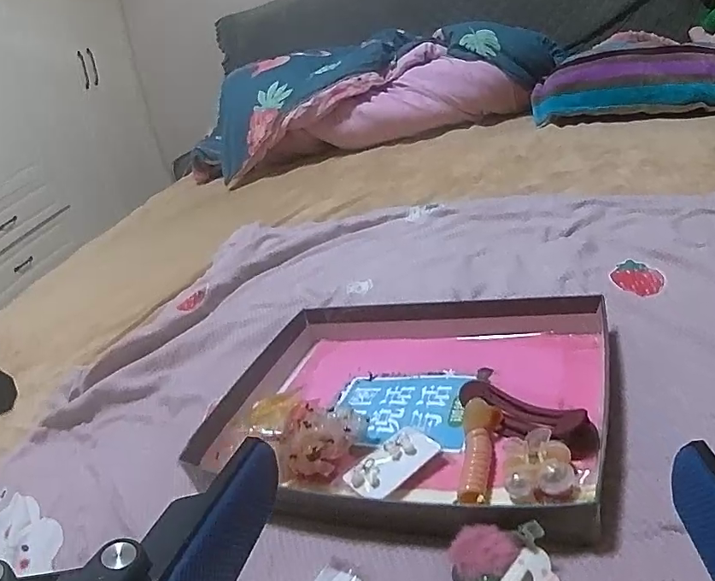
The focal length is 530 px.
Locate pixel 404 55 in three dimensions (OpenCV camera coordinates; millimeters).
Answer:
(110, -673, 1402)

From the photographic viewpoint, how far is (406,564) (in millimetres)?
283

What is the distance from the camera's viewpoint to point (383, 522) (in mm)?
302

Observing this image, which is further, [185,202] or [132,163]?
[132,163]

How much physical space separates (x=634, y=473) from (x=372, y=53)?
1353 mm

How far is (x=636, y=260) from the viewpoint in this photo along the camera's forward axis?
495 millimetres

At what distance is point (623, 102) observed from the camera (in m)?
1.039

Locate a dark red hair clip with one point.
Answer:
(535, 418)

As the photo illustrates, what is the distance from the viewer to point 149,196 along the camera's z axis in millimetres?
2834

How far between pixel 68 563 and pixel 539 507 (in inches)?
15.37

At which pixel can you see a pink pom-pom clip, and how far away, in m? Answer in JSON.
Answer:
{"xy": [483, 551], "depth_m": 0.246}

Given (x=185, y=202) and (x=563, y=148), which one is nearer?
(x=563, y=148)

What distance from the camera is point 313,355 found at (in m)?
0.531

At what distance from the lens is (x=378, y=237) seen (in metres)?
0.734

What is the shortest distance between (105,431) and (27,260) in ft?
6.829

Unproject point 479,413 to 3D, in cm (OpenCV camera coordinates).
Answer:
(8.2, 8.5, 34.7)

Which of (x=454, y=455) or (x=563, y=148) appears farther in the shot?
(x=563, y=148)

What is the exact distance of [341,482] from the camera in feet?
1.165

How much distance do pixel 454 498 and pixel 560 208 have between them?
480 mm
